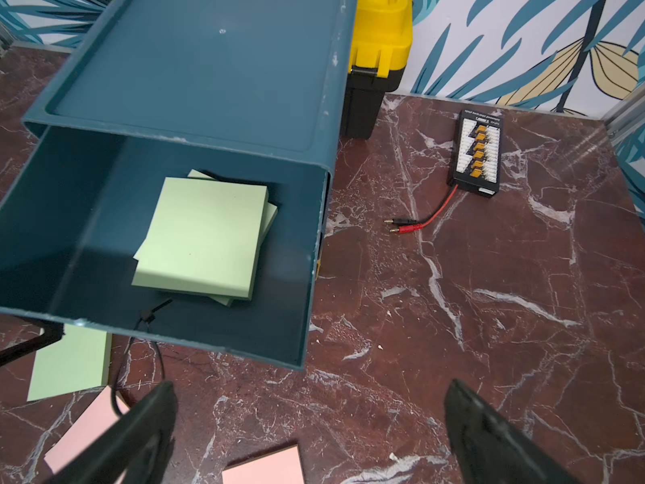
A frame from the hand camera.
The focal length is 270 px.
Q1. If the green sticky note at x=70, y=364 is towed to the left on screen, is it being pulled toward the pink note at x=277, y=468?
A. no
B. yes
A1. A

Q2. To get the green sticky note at x=70, y=364 out of the picture by the shortest sideways route, do I slide it left or right?
A. left
B. right
A2. A

